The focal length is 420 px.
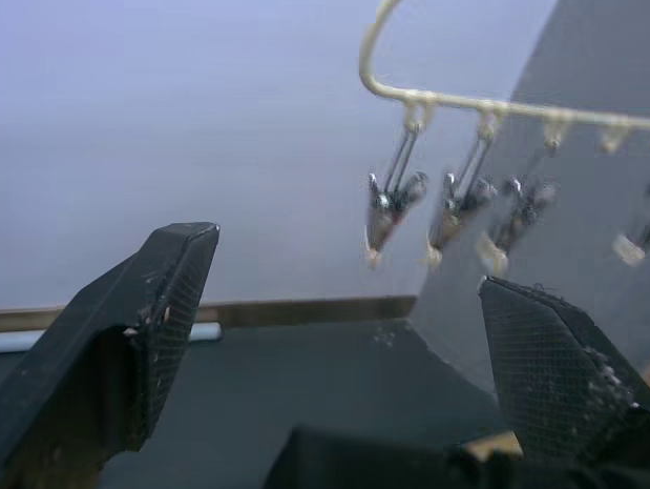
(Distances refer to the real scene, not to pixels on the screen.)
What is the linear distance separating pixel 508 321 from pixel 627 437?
0.035 metres

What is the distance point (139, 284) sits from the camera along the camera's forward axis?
6.9 cm

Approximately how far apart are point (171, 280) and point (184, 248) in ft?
0.039

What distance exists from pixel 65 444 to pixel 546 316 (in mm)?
90

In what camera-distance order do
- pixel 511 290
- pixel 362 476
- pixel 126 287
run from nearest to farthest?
pixel 362 476 → pixel 126 287 → pixel 511 290

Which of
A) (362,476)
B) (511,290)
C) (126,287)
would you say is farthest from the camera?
(511,290)

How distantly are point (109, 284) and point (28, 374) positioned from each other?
1.8 cm

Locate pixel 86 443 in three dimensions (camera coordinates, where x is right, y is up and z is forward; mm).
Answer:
(-40, -34, 70)

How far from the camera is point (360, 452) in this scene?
0.053 meters

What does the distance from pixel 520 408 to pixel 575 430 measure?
0.054 ft

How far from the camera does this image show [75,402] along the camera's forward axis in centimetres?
6.7

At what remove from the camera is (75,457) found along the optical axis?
0.229 ft

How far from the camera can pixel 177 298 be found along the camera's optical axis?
0.071m

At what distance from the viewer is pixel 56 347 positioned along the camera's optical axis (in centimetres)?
6.5

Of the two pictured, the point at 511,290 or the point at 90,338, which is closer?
the point at 90,338

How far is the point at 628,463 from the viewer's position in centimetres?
6.3

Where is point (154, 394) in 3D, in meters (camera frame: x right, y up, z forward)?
(-0.030, -0.026, 0.072)

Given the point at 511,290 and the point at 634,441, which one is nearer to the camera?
the point at 634,441

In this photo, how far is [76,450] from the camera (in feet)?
0.228

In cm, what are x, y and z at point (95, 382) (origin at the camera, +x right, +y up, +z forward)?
(-3.7, -2.2, 6.7)

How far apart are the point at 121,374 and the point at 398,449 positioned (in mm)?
46

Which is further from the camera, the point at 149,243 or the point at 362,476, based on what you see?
the point at 149,243

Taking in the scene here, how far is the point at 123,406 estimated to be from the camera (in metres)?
0.071
